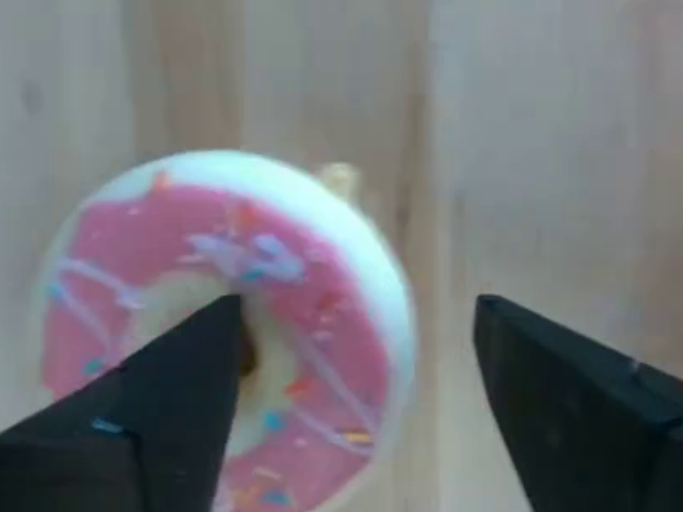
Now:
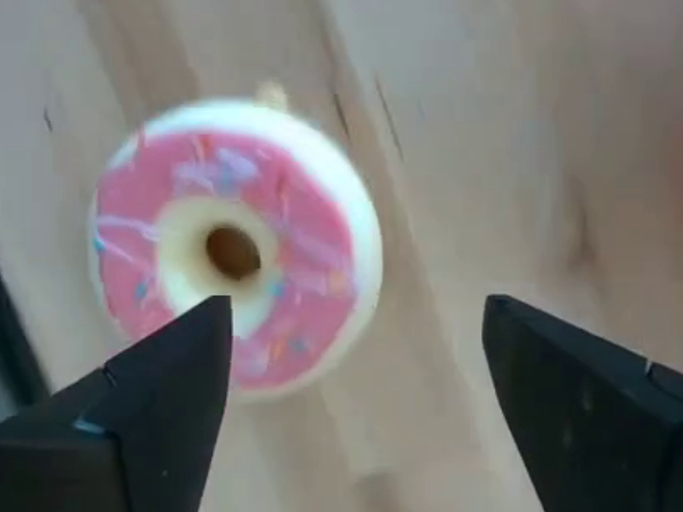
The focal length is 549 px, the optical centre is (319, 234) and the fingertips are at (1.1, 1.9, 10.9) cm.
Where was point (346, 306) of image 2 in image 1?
[356, 465]
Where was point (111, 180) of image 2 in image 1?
[99, 216]
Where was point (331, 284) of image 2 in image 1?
[345, 435]
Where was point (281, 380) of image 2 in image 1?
out of view
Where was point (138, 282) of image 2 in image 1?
[94, 355]
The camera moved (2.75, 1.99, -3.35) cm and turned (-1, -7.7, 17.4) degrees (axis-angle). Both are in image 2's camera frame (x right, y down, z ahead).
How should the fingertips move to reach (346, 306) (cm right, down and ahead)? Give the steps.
Same point in image 1: (356, 465)
Lens distortion: small
Corrected for the turn = (356, 465) rotated by (1, 7.7, -17.4) degrees = (498, 427)
Parallax in x = 498 - 346 = 152 px
Pixels from centre = 498 - 319 = 179 px
Depth = (focal length * move right - pixels from centre * move ahead) / parallax = (549 * 2.75 - 179 * (-3.35)) / 152 = (1509.75 - (-599.65)) / 152 = 2109.4 / 152 = 13.9 cm
Right of the camera = (x - centre x) * depth / focal length = (346 - 319) * 13.9 / 549 = 0.7 cm
Down from the camera = (y - centre y) * depth / focal length = (306 - 234) * 13.9 / 549 = 1.8 cm
From the fingertips = (right, down, depth) - fingertips = (0.7, 1.8, 13.9) - (1.1, 1.9, 10.9) = (-0.4, -0.1, 3.0) cm
Between the fingers? no
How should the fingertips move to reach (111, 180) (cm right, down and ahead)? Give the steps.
Same point in image 1: (99, 216)
Lens distortion: small
Corrected for the turn = (99, 216) rotated by (1, 7.7, -17.4) degrees = (183, 260)
Parallax in y = 260 - 180 = 80 px
Pixels from centre = 260 - 234 = 26 px
Depth = (focal length * move down - pixels from centre * move ahead) / parallax = (549 * 1.99 - 26 * (-3.35)) / 80 = (1092.51 - (-87.1)) / 80 = 1179.61 / 80 = 14.7 cm
Right of the camera = (x - centre x) * depth / focal length = (111 - 319) * 14.7 / 549 = -5.6 cm
Down from the camera = (y - centre y) * depth / focal length = (180 - 234) * 14.7 / 549 = -1.4 cm
From the fingertips = (right, down, depth) - fingertips = (-5.6, -1.4, 14.7) - (1.1, 1.9, 10.9) = (-6.7, -3.3, 3.8) cm
Between the fingers? no
